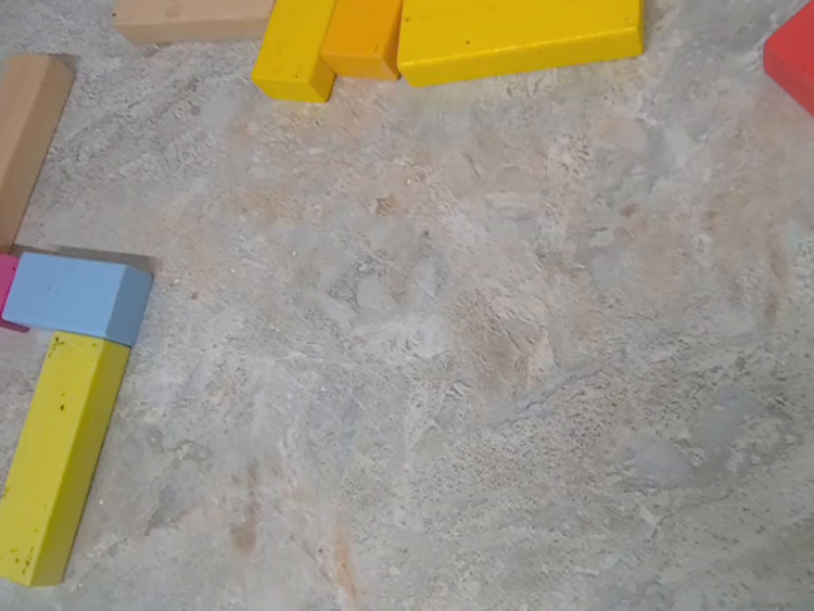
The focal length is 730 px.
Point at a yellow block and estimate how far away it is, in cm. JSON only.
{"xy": [30, 537], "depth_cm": 27.4}
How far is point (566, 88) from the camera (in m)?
0.265
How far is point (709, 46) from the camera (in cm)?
25.0
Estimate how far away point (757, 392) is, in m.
0.217
